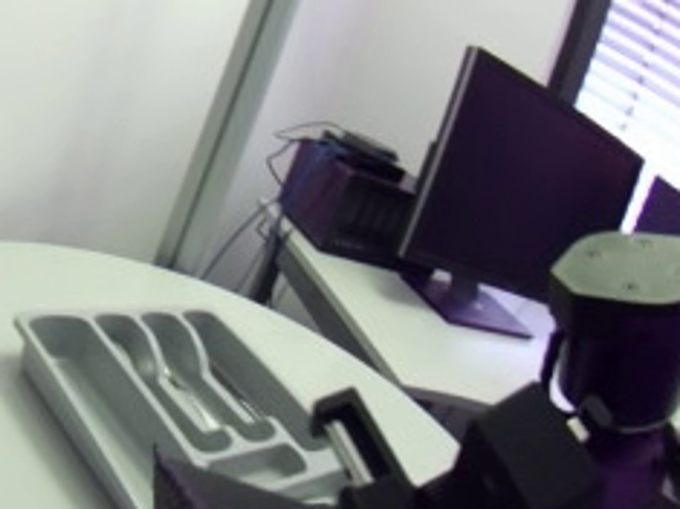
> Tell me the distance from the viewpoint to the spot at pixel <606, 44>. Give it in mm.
2208
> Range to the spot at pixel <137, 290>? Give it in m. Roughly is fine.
0.92
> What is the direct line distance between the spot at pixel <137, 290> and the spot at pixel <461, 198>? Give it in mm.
722
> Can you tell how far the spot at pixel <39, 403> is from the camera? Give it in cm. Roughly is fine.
59
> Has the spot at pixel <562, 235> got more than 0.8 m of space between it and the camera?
Yes
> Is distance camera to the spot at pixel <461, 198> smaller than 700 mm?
No
